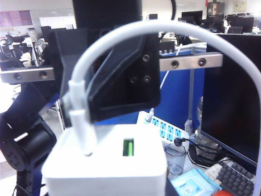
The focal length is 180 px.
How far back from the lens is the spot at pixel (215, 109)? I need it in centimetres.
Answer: 60.7 centimeters
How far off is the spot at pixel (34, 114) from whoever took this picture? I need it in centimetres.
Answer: 34.5 centimeters
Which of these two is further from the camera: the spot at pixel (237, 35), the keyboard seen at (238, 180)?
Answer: the keyboard seen at (238, 180)
